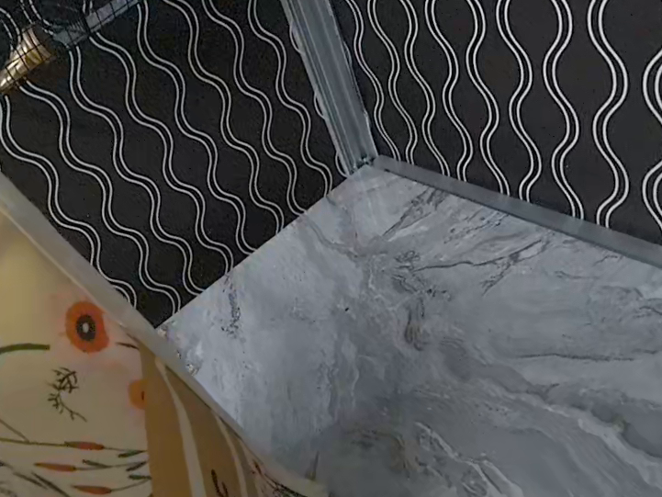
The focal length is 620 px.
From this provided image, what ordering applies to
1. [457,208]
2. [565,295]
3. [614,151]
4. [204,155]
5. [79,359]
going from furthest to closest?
1. [204,155]
2. [457,208]
3. [614,151]
4. [565,295]
5. [79,359]

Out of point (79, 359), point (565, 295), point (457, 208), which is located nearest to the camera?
point (79, 359)

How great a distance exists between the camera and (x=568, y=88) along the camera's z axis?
53.6cm

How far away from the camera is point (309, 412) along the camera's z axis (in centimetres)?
48.7

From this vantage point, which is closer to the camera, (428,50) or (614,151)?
(614,151)

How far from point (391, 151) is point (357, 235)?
0.171 m

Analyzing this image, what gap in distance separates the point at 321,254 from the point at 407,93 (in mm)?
192

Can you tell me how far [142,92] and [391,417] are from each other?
1.350ft

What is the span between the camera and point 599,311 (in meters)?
0.474

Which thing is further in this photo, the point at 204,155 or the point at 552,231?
the point at 204,155

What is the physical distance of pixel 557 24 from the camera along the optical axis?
1.686ft

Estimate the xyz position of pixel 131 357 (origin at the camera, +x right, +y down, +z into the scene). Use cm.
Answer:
(-9.4, 4.8, 27.3)

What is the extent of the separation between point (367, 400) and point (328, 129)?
1.341ft

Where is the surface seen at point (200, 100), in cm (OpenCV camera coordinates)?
(-15.0, -15.1, 69.0)

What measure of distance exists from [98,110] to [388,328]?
0.361m

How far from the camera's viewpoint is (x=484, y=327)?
497mm

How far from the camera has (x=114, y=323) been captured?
27.3cm

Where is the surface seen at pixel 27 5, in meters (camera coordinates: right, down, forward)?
(-0.283, -0.209, 0.561)

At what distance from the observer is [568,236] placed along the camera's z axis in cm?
54.3

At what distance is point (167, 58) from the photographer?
2.151 ft

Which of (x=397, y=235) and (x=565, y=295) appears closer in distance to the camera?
(x=565, y=295)

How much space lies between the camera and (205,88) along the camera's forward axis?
2.262ft

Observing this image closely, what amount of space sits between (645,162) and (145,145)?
46.5cm
